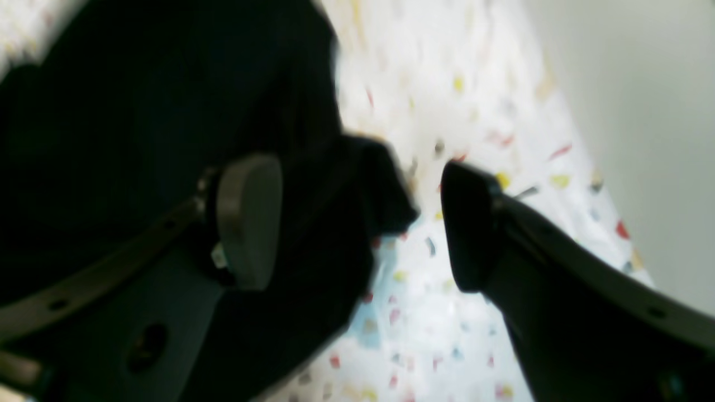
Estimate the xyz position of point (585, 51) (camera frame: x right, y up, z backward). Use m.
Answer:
(0.152, 0.100, -0.202)

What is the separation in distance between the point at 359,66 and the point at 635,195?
20.6 centimetres

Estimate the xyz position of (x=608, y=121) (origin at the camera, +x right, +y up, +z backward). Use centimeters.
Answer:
(16.7, 5.3, -20.3)

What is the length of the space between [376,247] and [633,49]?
0.704ft

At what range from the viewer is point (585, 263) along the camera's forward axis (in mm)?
60

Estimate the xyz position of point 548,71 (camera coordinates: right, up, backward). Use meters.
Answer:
(0.128, 0.088, -0.205)

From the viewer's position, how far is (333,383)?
0.225 m

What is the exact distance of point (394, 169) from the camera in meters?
0.208

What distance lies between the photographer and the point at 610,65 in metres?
0.201

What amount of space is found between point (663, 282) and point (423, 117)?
7.60 inches

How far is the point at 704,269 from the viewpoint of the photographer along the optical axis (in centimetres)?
19.8

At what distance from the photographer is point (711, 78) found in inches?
7.69

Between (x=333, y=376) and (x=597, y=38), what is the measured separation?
0.297 meters

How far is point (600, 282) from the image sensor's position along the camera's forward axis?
5.5 centimetres

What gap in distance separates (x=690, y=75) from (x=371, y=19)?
214 mm

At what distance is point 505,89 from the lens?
208 mm

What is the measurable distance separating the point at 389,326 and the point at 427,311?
0.095 feet

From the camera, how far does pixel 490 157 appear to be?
21.1 cm
